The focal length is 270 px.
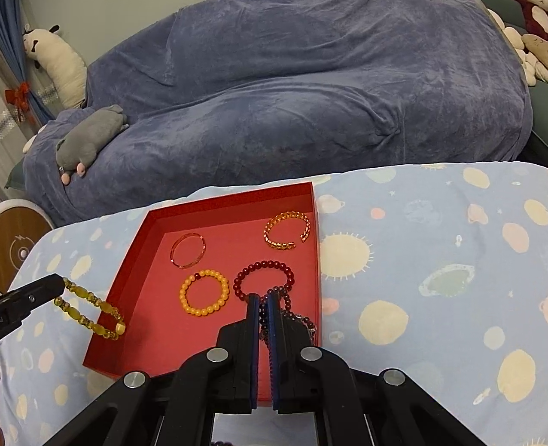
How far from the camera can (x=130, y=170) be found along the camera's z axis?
870 millimetres

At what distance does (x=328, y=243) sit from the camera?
0.998ft

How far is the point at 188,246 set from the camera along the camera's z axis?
0.358 m

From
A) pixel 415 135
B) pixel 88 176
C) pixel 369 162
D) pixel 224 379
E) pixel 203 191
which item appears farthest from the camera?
pixel 88 176

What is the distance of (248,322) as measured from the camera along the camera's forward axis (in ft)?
0.321

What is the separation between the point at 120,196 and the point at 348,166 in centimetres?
84.5

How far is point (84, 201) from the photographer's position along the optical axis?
3.084 ft

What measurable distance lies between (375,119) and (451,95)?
11.63 inches

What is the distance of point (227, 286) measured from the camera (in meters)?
0.291

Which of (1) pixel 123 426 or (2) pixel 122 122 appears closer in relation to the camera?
(1) pixel 123 426

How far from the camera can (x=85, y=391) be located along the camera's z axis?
0.219 m

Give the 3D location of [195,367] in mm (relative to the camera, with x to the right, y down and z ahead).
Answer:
(-23, 43, 69)

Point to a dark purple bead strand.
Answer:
(284,313)

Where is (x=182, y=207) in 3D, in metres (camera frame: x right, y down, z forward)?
(-0.127, -0.022, 0.356)

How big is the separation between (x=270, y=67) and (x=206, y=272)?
97.2cm

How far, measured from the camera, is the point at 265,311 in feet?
0.381

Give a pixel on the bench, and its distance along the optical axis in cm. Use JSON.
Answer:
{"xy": [455, 270], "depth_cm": 23.1}

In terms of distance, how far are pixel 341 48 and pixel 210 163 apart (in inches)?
28.07

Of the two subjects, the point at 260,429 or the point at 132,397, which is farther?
the point at 260,429
